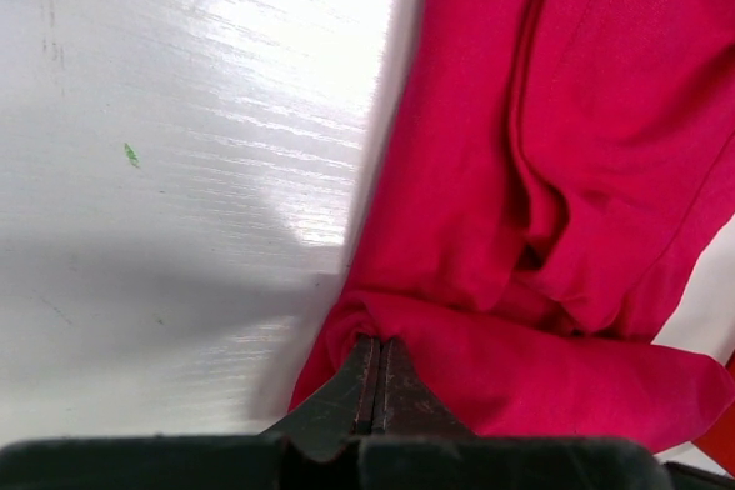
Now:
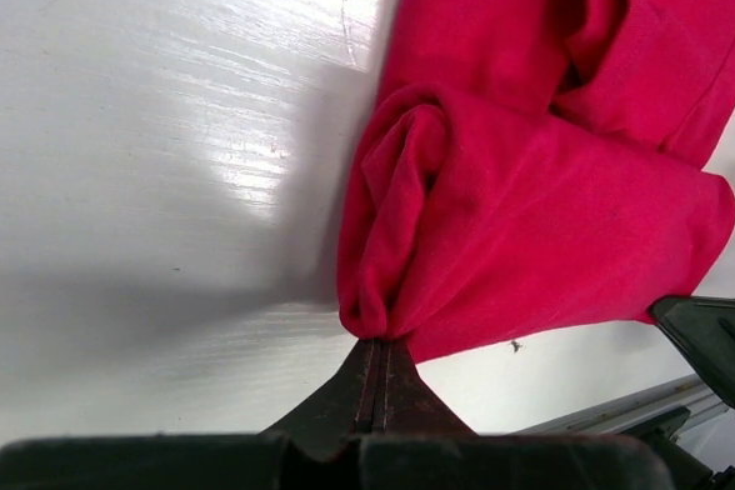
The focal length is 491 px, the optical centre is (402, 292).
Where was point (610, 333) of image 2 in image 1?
out of view
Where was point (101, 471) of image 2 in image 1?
on the gripper
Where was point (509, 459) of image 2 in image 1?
on the gripper
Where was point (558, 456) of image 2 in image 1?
on the gripper
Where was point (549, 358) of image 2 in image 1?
out of view
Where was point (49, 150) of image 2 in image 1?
out of view
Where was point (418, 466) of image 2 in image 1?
on the gripper
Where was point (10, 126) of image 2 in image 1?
out of view
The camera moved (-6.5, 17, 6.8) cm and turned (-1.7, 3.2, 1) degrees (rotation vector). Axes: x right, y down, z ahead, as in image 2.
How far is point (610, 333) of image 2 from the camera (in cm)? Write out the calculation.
Match in image 1: out of view, so can't triangulate
Depth by eye ≈ 32.1 cm
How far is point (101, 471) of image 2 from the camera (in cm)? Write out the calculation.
Match in image 1: it moves with the camera, so can't triangulate
Depth by eye ≈ 3.2 cm
